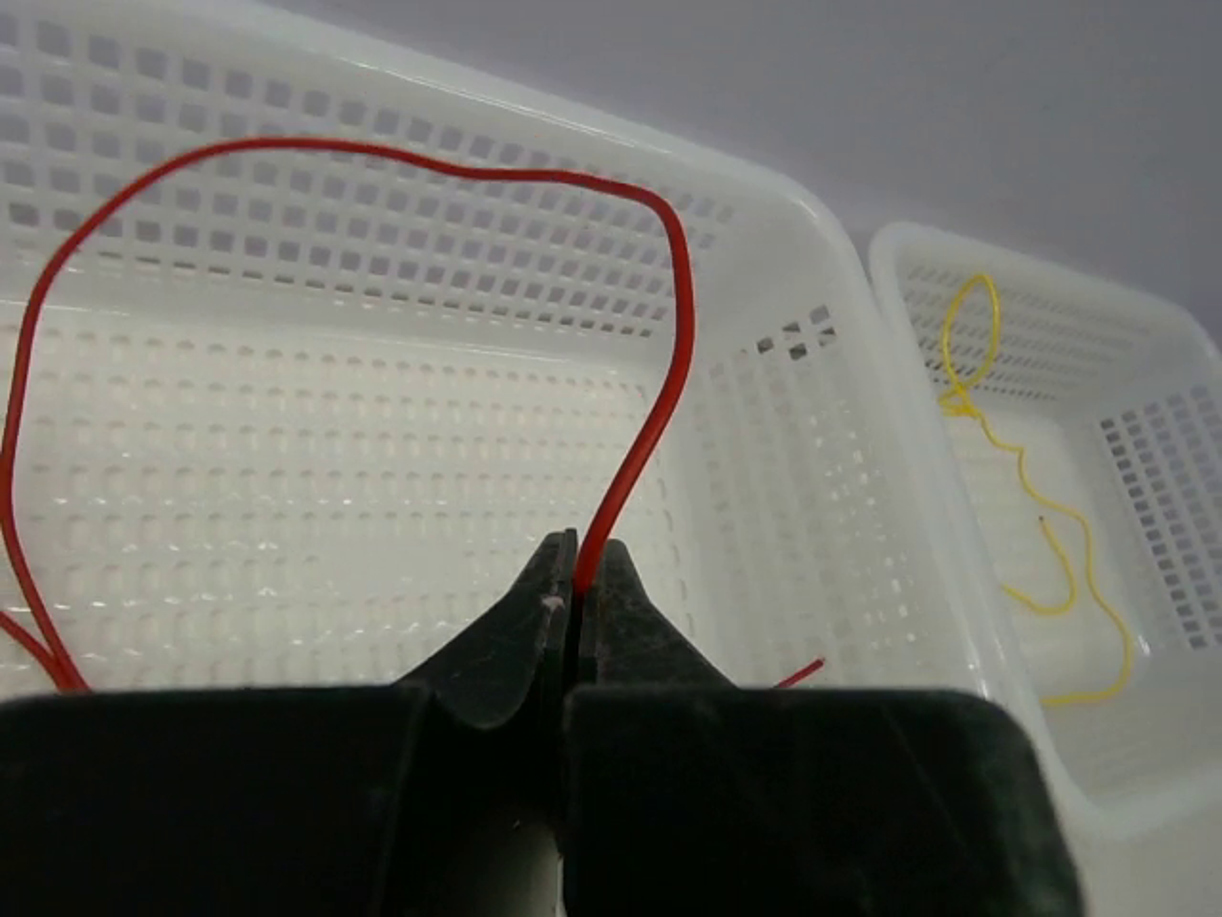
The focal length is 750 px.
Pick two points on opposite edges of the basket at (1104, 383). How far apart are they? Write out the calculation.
True size ≈ 25.7 cm
Opposite edges: (1028, 259), (1186, 814)
Size in pixels = sqrt((1186 - 1028)^2 + (814 - 259)^2) = 577 px
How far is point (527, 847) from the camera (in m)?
0.064
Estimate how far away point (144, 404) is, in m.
0.240
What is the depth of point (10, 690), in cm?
19.9
